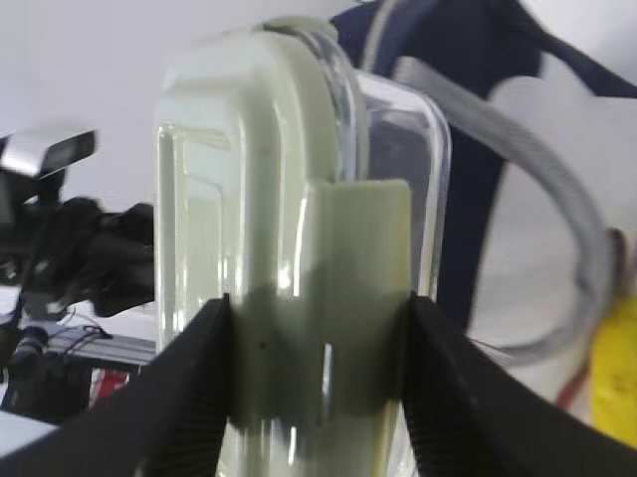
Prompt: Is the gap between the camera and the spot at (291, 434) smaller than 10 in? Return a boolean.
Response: True

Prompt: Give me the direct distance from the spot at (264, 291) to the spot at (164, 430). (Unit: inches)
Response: ~1.6 in

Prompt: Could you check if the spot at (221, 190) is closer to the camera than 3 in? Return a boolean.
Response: False

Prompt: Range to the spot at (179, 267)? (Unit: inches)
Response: Close to 6.0 in.

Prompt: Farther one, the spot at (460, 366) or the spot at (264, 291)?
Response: The spot at (264, 291) is further.

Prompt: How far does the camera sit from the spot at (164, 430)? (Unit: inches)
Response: About 2.6 in from the camera.

